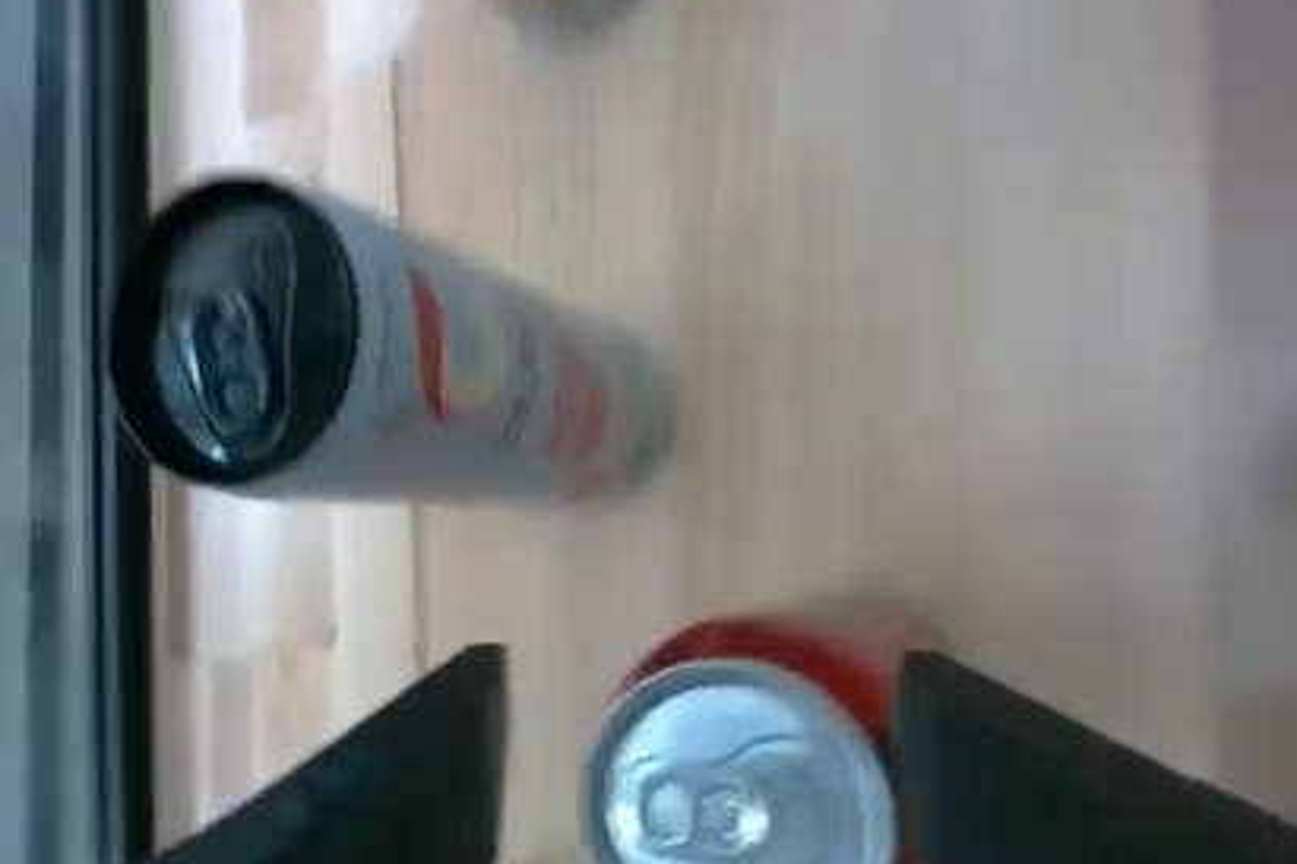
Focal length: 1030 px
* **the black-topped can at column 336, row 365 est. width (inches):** 1.9
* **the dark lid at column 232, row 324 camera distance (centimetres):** 17.7
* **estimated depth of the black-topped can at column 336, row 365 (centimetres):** 17.0
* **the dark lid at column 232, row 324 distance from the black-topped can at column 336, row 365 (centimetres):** 2.3
